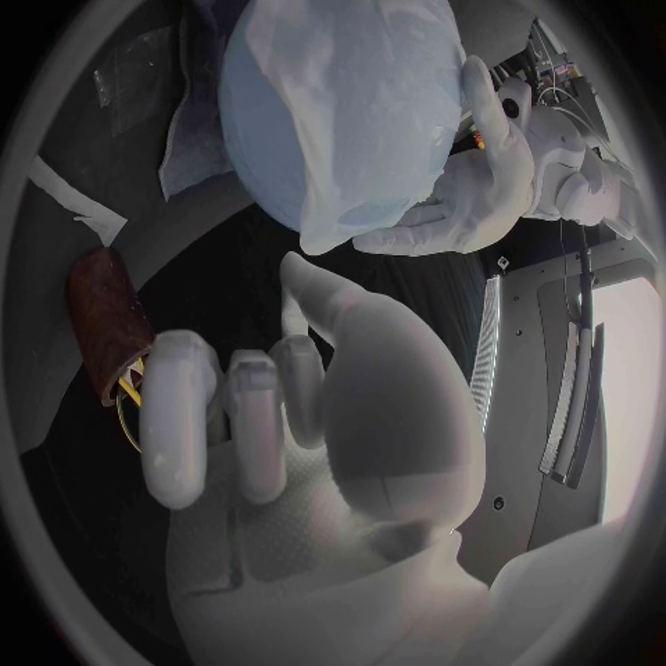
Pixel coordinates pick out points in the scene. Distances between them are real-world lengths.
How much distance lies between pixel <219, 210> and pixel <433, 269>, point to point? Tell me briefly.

Somewhere around 1316mm.

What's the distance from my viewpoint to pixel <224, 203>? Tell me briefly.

The depth is 230mm.

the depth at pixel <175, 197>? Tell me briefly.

Depth: 147mm.

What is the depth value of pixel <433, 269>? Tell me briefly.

Roughly 1166mm from the viewpoint.

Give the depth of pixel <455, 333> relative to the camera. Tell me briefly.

About 1299mm.

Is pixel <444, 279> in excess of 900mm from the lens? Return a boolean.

true

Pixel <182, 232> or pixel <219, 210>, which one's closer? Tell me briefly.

Pixel <182, 232> is closer.

